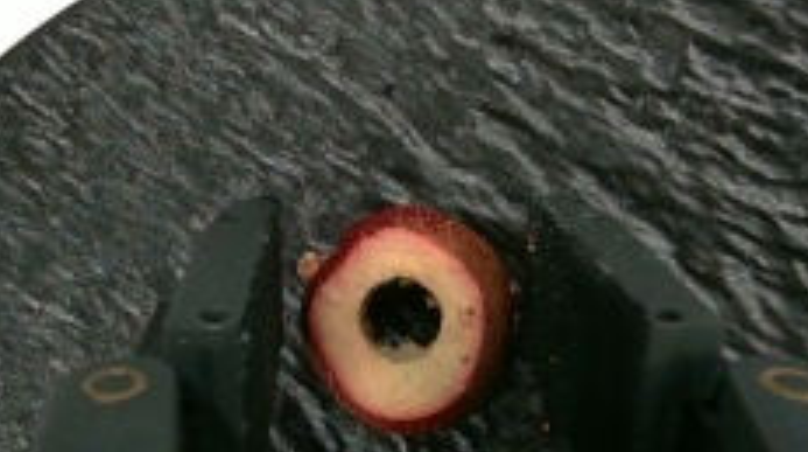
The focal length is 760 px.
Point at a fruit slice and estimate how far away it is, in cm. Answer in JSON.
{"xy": [407, 299], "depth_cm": 10.2}
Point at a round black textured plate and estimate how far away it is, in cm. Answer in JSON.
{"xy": [459, 54], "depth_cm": 11.7}
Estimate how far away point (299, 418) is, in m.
0.121
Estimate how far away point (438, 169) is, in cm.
11.9
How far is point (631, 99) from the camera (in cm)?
11.1
